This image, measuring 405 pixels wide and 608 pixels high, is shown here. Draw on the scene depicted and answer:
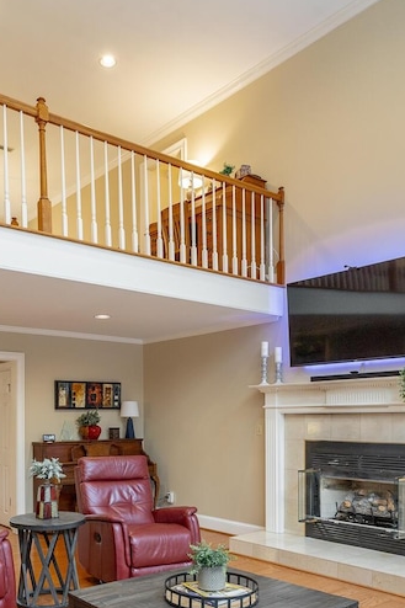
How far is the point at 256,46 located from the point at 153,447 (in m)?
4.78

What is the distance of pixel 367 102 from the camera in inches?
227

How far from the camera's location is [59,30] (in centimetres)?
622

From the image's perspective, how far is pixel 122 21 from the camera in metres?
6.14

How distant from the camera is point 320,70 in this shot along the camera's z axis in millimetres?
6230

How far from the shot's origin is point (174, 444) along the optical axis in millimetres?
7264

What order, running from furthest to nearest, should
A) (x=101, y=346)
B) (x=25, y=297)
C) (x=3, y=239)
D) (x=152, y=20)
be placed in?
(x=101, y=346) → (x=152, y=20) → (x=25, y=297) → (x=3, y=239)

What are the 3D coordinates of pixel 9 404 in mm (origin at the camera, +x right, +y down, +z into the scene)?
(-2428, 1260, 6938)

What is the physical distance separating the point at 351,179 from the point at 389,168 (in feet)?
1.28

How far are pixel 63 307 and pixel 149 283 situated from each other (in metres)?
1.08

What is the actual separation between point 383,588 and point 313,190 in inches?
150

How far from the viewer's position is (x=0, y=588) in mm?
3177

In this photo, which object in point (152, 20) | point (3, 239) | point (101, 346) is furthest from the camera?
point (101, 346)

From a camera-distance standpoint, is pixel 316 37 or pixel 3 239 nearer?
pixel 3 239

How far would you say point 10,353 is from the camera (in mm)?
6815

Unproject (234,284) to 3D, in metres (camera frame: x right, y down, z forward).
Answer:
(0.30, -0.15, 5.72)

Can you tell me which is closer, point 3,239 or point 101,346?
point 3,239

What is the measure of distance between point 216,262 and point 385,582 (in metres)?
3.12

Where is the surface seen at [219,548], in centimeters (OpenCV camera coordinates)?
(9, 122, 271)

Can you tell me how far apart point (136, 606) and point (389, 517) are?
3227 mm

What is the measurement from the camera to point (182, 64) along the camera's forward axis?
683cm

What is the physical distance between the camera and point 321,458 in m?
5.47
